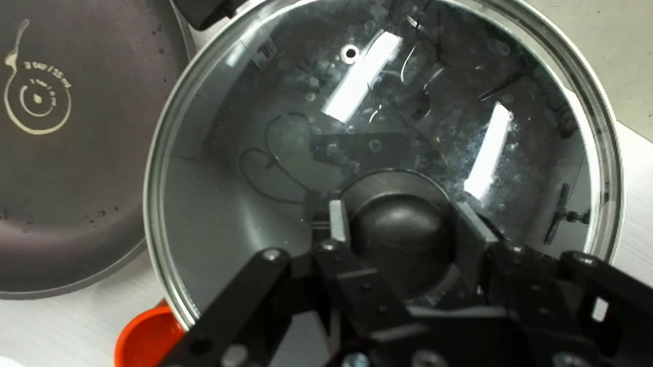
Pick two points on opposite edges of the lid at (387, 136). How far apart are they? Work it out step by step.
True size ≈ 24.4 cm
Edge pixels: (147, 176), (606, 101)
Size in pixels = √((606 − 147)² + (176 − 101)²) = 465 px
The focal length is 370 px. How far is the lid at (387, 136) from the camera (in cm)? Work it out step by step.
Depth = focal length × true size ÷ size in pixels = 370 × 24.4 ÷ 465 = 19.4 cm
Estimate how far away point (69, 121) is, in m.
0.320
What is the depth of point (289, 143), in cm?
20.1
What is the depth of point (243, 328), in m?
0.088
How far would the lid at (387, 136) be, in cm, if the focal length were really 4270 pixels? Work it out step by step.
Depth = focal length × true size ÷ size in pixels = 4270 × 24.4 ÷ 465 = 224.1 cm
